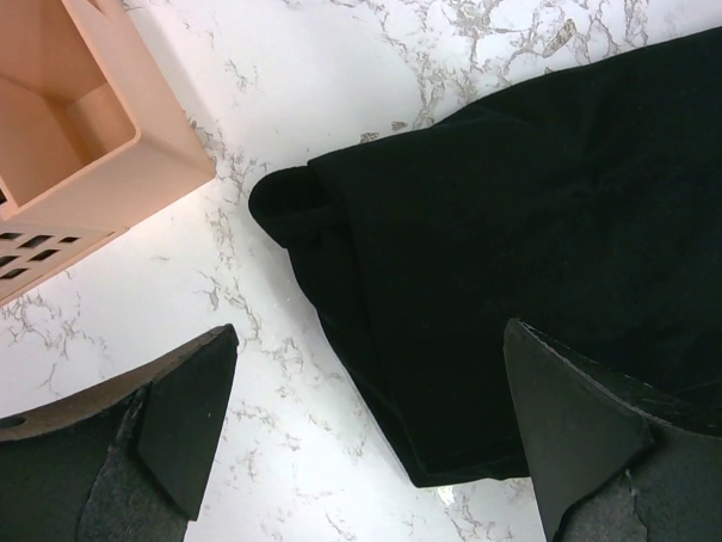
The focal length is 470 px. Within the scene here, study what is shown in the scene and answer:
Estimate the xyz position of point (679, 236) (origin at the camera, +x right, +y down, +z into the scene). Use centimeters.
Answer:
(16.4, -1.8, 23.5)

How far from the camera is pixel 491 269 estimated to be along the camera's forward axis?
240 millimetres

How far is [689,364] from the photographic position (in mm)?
240

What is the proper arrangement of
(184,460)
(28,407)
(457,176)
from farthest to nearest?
(28,407) > (457,176) > (184,460)

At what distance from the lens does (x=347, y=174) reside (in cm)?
23.2

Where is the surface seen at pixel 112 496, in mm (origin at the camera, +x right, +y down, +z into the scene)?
(-43, 39, 80)

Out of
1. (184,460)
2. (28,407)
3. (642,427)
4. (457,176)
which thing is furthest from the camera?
(28,407)

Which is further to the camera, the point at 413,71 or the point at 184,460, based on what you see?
the point at 413,71

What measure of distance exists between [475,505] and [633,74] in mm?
258

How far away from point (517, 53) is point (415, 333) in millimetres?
174

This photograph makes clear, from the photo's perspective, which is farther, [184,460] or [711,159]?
[711,159]

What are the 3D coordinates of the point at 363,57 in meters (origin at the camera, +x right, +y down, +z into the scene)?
(0.002, -0.125, 0.276)

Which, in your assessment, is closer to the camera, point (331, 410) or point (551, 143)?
point (551, 143)

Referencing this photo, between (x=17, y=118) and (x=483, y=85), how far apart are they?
245mm

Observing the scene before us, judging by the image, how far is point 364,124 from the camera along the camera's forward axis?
10.91 inches

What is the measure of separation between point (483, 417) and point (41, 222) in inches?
9.35

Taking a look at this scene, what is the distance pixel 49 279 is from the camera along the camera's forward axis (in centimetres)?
29.0

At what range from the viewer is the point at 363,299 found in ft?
0.809

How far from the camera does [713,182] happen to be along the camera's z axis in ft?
0.767

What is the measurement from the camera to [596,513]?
8.7cm

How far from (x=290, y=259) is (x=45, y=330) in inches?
6.26

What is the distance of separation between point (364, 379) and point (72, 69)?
0.761ft

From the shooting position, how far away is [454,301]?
0.797 feet
